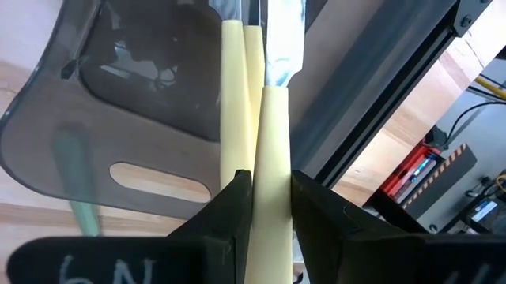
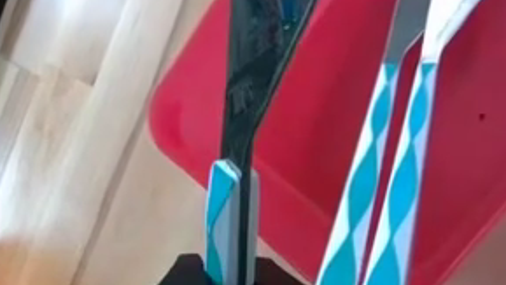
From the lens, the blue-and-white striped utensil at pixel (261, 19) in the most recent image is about 3 in away.
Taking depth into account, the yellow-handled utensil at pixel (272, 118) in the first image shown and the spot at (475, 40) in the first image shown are 12 in apart.
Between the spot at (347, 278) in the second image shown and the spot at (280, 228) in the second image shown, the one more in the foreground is the spot at (347, 278) in the second image shown.
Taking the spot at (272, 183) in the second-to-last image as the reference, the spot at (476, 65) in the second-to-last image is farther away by 7 in.
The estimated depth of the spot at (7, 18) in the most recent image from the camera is 14 in.
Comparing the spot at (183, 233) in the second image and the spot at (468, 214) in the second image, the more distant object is the spot at (183, 233) in the second image.
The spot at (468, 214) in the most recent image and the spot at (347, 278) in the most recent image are 3 in apart.
